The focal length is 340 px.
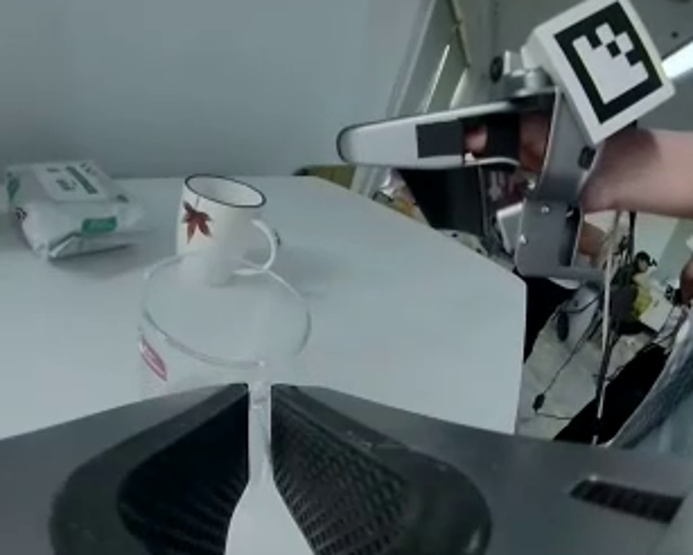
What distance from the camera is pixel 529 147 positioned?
18.3cm

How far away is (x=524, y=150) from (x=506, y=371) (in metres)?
0.288

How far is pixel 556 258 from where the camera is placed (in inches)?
8.09

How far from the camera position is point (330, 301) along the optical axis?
38.1cm

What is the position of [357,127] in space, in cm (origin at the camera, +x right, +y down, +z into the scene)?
(1.0, -9.2, 20.1)

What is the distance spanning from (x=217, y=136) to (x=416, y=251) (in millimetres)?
533

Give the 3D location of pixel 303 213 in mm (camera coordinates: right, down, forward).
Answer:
(-76, -117, 611)

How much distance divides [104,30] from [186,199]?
417mm

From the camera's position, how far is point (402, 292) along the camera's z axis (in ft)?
1.548

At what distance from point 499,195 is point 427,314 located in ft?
0.784

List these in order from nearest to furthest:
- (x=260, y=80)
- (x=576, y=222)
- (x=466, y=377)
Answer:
(x=576, y=222)
(x=466, y=377)
(x=260, y=80)

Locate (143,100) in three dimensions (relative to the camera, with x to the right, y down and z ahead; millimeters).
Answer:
(-369, -330, 503)

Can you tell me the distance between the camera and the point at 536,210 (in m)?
0.197

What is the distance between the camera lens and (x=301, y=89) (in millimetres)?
958

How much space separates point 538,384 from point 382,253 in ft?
8.238

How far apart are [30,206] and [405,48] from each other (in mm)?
1927

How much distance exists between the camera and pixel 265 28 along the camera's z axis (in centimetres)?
68.3

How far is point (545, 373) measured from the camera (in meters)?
2.680

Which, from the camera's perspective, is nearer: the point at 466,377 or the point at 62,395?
the point at 62,395

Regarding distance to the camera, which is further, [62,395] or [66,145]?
[66,145]

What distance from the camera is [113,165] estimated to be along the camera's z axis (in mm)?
520

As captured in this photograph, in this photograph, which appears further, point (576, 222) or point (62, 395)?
point (576, 222)

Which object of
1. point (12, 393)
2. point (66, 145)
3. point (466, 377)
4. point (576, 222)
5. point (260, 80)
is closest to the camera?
point (12, 393)
